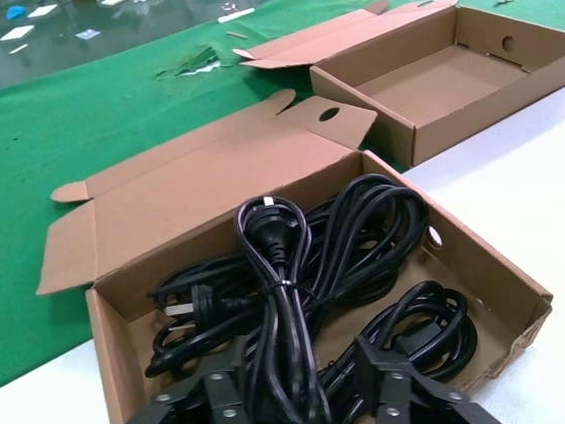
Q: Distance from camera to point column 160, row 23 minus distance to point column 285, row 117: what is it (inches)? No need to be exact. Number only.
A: 103
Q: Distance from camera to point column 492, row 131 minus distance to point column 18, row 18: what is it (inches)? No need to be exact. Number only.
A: -129
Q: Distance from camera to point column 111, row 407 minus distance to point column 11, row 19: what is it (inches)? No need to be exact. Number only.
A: -137
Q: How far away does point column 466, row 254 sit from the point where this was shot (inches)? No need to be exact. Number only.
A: 11
